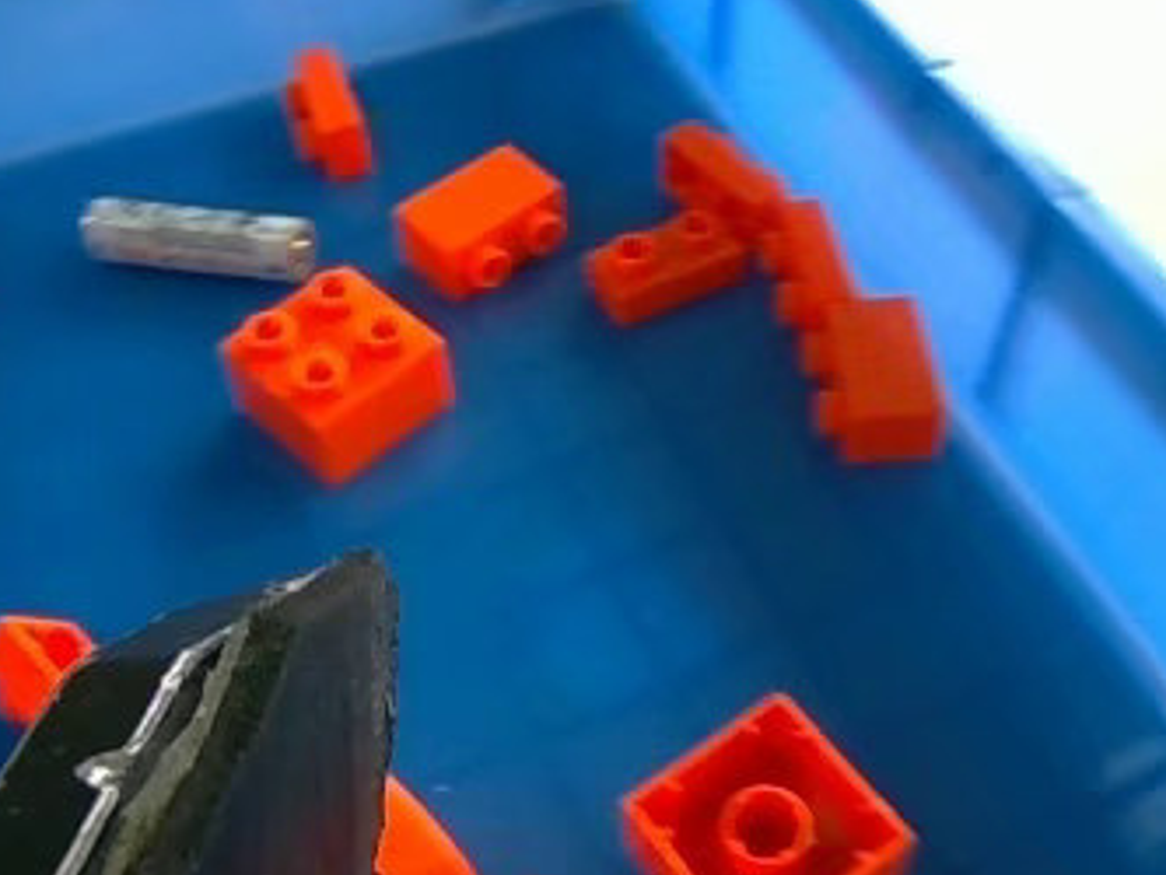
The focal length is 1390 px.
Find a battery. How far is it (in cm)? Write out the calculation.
Pixel: (127, 229)
Edge pixels: (80, 227), (314, 251)
Span in pixels = √((314 − 80)² + (251 − 227)²) = 235 px
Physical span ≈ 5.0 cm
Depth = focal length × physical span / span in pixels = 1390 × 5.0 / 235 = 29.6 cm
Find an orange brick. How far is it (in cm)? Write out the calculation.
Pixel: (491, 211)
Edge pixels: (410, 266), (556, 183)
Span in pixels = √((556 − 410)² + (266 − 183)²) = 168 px
Physical span ≈ 3.6 cm
Depth = focal length × physical span / span in pixels = 1390 × 3.6 / 168 = 29.8 cm
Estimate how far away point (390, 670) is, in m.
0.101
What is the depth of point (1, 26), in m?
0.294
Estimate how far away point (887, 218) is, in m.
0.278
